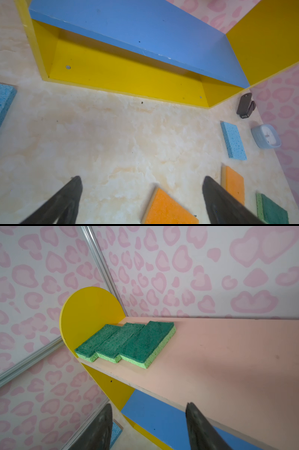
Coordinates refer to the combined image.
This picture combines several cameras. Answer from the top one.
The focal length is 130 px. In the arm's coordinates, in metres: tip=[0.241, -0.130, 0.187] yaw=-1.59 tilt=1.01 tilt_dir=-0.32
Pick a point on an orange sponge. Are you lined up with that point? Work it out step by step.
Orange sponge: pixel (168, 209)
Spot straight below the gripper: (98, 183)
Gap right in the image ~ 0.140 m
Gap up in the image ~ -0.046 m
Image right, in the arm's axes = (cos(yaw), sin(yaw)) = (cos(-1.59), sin(-1.59)) = (-0.019, -1.000)
Image up, in the arm's axes = (-sin(yaw), cos(yaw)) = (1.000, -0.019)
Move = gap right * image right + gap up * image up = 0.140 * (-0.019, -1.000) + (-0.046) * (1.000, -0.019) = (-0.049, -0.139) m
New position = tip + move = (0.241, -0.130) + (-0.049, -0.139) = (0.192, -0.269) m
Distance to move = sqrt((-0.049)**2 + (-0.139)**2) = 0.147 m
Lined up (within 0.02 m)? 0.147 >= 0.02, so no
